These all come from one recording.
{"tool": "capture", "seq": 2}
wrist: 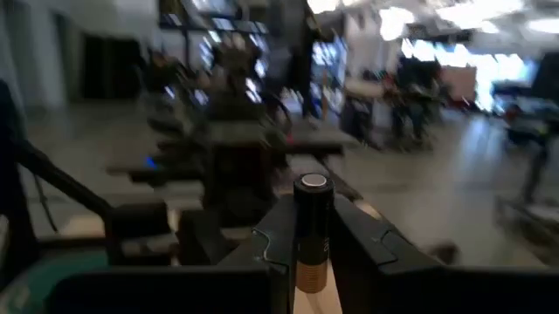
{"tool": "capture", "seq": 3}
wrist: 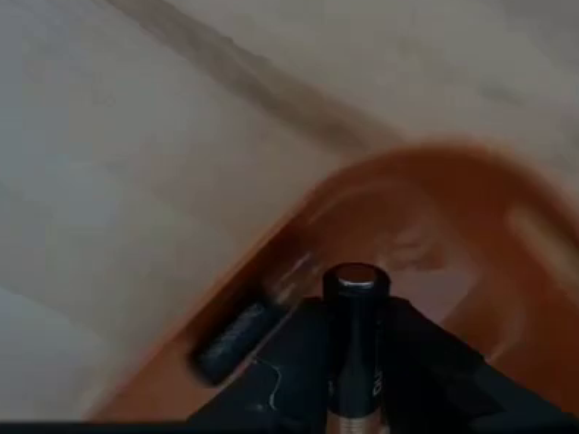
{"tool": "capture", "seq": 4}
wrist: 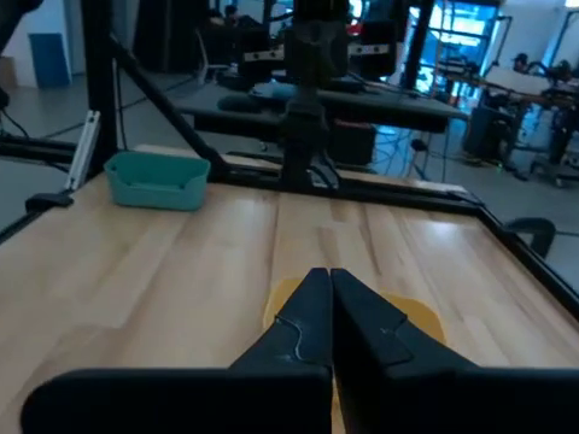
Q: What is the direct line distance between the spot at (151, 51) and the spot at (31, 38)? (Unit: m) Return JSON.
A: {"result_m": 1.50}
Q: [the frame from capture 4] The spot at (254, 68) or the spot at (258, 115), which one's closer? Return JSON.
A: {"result": "spot at (254, 68)"}
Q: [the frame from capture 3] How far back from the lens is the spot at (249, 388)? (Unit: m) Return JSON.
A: {"result_m": 0.06}
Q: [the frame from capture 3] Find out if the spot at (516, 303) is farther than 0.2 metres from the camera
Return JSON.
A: {"result": false}
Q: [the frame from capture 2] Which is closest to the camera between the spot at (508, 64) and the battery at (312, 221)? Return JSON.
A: {"result": "battery at (312, 221)"}
